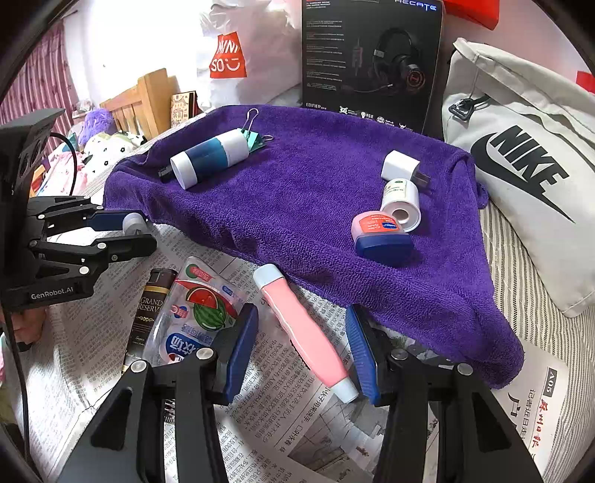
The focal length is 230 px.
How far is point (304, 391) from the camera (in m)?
0.097
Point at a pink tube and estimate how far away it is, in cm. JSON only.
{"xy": [317, 351], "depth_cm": 10.0}
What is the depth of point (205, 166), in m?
0.186
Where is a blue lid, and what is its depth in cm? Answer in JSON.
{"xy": [391, 249], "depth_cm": 12.5}
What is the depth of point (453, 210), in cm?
14.5
